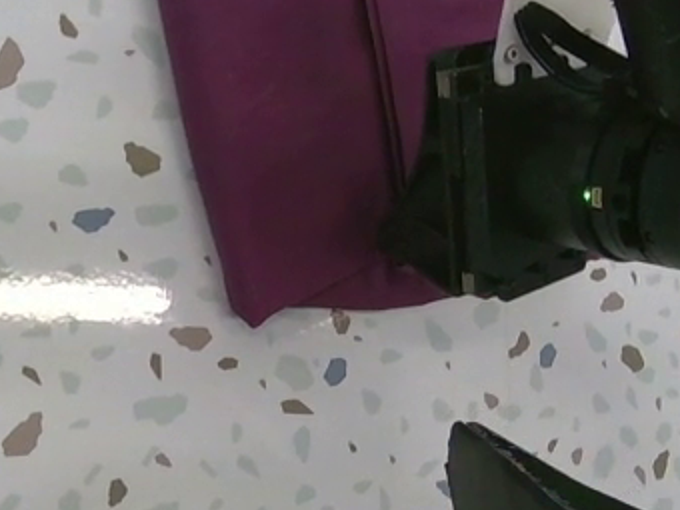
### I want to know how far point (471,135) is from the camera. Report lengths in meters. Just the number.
0.292

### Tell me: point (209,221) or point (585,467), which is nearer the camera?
point (209,221)

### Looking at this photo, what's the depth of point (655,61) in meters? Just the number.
0.214

